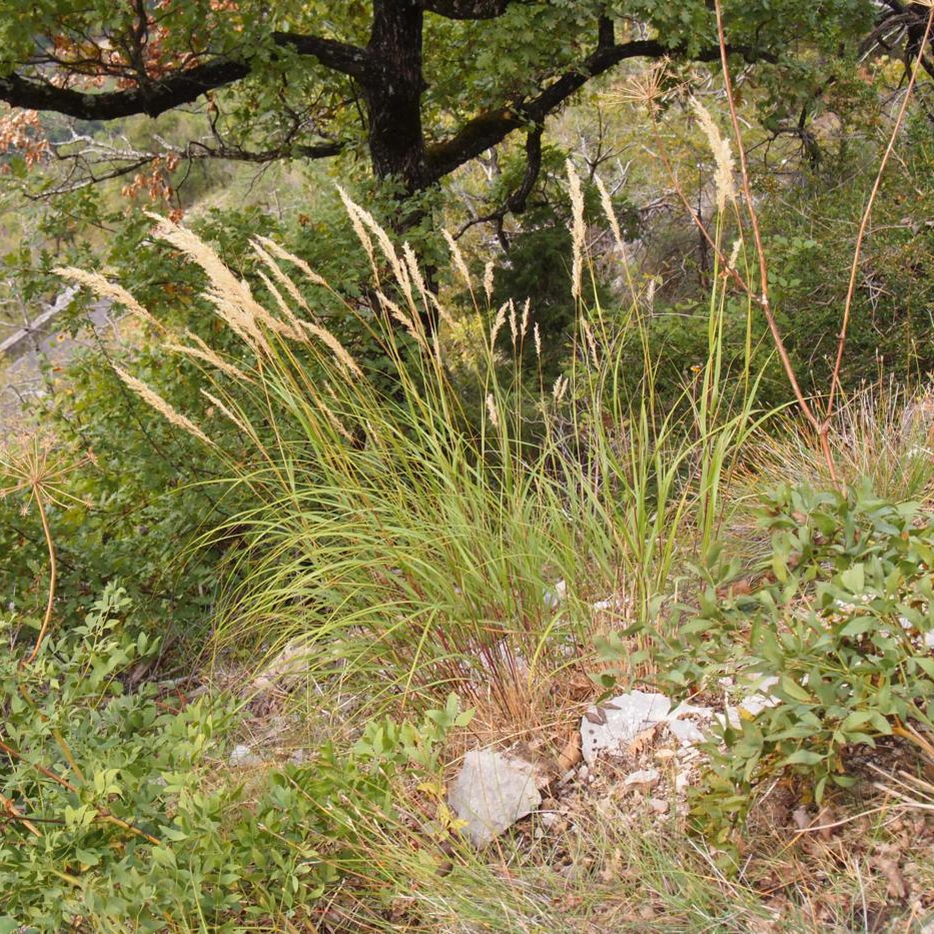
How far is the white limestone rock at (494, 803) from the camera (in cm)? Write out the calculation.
Edge pixels: (487, 748), (487, 844)
Real span ≈ 22.5 cm
Span in the image = 844 − 748 = 96 px
Focal length ≈ 1100 px
Depth = focal length × real span ÷ span in the image = 1100 × 22.5 ÷ 96 = 257.8 cm
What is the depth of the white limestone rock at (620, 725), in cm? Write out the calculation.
Edge pixels: (581, 744), (670, 699)
Real span ≈ 24.5 cm
Span in the image = √((670 − 581)² + (744 − 699)²) = 100 px
Depth = focal length × real span ÷ span in the image = 1100 × 24.5 ÷ 100 = 269.5 cm
